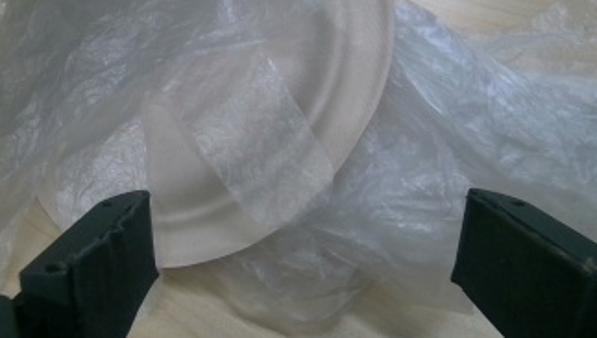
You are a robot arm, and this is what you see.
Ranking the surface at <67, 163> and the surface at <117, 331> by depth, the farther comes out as the surface at <67, 163>.
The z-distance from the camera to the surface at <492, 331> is 15 centimeters.
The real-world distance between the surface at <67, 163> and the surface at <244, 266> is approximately 9 centimeters.
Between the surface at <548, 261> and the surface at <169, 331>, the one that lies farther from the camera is the surface at <169, 331>.
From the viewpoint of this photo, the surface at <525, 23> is 24 centimeters away.
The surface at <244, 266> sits 15 centimeters from the camera.
